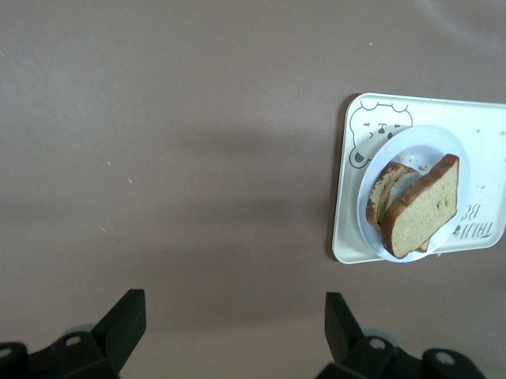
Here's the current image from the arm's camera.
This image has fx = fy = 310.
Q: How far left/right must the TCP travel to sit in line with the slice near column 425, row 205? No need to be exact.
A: 10 inches right.
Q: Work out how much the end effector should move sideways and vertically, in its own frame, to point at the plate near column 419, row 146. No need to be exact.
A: 10 inches right, 4 inches up.
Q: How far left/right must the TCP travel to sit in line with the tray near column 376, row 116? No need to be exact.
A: 8 inches right.
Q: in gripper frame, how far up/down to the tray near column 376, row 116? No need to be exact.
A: 6 inches up.
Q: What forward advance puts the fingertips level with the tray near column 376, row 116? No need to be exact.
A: 12 inches.
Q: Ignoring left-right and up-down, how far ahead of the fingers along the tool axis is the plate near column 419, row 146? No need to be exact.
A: 13 inches.
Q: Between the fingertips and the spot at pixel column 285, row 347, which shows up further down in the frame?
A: The spot at pixel column 285, row 347.
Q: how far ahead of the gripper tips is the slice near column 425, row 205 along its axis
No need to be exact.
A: 10 inches.
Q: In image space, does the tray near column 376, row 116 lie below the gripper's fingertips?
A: No.
